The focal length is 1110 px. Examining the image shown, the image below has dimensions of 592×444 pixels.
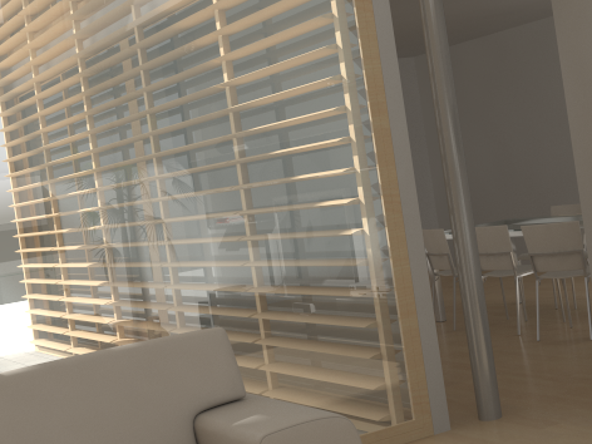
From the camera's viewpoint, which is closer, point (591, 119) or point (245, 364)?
point (245, 364)

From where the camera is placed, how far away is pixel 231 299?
505 cm

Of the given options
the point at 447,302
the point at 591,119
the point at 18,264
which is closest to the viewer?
the point at 18,264

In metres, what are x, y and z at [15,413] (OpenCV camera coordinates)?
(-0.91, 0.62, 3.75)

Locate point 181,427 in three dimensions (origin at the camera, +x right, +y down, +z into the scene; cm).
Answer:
(-39, 71, 394)

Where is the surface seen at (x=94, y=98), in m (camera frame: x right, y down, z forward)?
(-0.85, -0.53, 4.79)

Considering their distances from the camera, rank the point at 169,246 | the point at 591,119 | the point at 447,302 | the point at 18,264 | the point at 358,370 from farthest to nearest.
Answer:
the point at 447,302 → the point at 591,119 → the point at 358,370 → the point at 169,246 → the point at 18,264

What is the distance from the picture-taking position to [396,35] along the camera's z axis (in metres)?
11.5

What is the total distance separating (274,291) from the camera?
16.9ft

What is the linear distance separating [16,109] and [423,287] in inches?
83.6

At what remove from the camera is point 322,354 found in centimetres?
525

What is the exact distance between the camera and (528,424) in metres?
5.41

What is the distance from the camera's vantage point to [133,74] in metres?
4.88

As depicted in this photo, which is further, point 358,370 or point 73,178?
point 358,370

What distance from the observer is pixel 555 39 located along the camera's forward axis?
1158 centimetres

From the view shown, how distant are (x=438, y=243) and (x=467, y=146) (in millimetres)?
4671

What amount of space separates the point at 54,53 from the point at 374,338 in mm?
1988

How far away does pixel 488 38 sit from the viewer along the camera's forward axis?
41.3ft

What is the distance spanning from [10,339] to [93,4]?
144 centimetres

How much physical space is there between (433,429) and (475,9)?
569 centimetres

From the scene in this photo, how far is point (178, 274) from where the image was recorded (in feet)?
16.2

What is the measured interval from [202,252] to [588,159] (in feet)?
7.47

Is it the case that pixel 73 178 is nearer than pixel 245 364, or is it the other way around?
pixel 73 178
